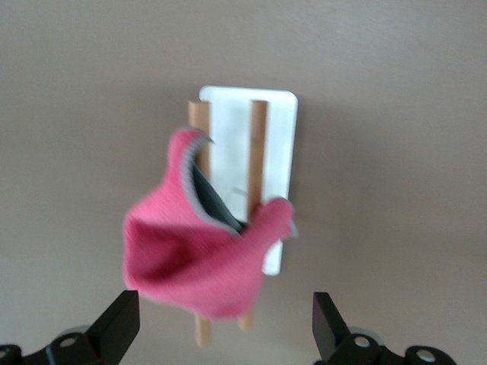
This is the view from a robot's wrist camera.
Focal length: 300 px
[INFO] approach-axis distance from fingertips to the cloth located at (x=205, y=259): 4.8cm
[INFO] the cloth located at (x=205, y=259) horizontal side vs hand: Left
